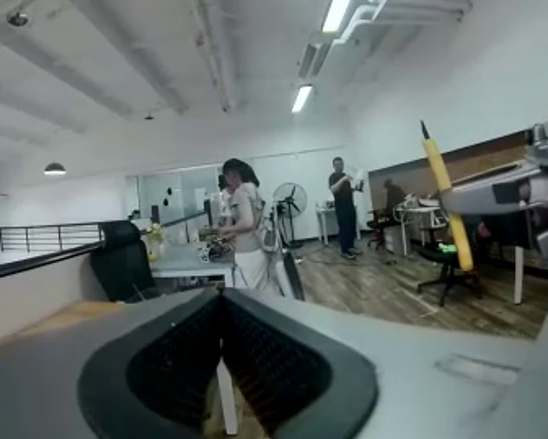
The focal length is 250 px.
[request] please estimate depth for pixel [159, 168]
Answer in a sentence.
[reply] The camera is separated from pixel [159, 168] by 515 centimetres.
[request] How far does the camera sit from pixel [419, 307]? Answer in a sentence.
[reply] The camera depth at pixel [419, 307] is 231 centimetres.
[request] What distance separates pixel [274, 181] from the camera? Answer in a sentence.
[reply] The camera sees pixel [274, 181] at a depth of 560 centimetres.
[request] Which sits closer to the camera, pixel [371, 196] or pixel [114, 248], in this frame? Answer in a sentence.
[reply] From the camera's viewpoint, the closer of pixel [371, 196] and pixel [114, 248] is pixel [114, 248].
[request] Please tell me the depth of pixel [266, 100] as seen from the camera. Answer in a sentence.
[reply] From where the picture was taken, pixel [266, 100] is about 539 centimetres away.
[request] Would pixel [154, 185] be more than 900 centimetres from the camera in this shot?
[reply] no
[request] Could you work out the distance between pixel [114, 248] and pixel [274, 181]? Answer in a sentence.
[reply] The straight-line distance between pixel [114, 248] and pixel [274, 181] is 451 centimetres.
